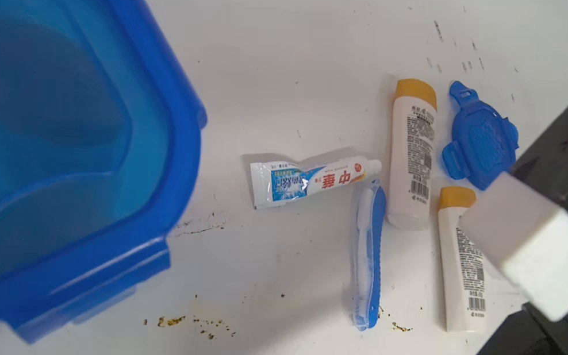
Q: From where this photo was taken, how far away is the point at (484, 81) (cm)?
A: 42.6 centimeters
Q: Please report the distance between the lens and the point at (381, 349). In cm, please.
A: 26.9 centimeters
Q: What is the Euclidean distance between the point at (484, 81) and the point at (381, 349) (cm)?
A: 30.0 centimeters
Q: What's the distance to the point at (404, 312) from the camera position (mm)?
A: 289 millimeters
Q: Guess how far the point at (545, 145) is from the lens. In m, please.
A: 0.106 meters
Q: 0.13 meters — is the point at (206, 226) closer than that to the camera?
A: no
